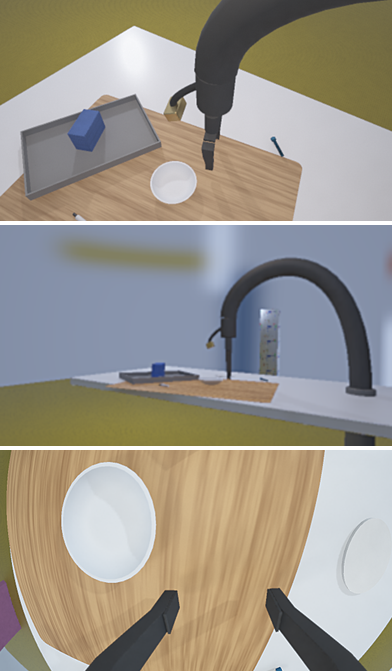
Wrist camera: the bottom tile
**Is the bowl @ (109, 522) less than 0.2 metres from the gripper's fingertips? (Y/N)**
Y

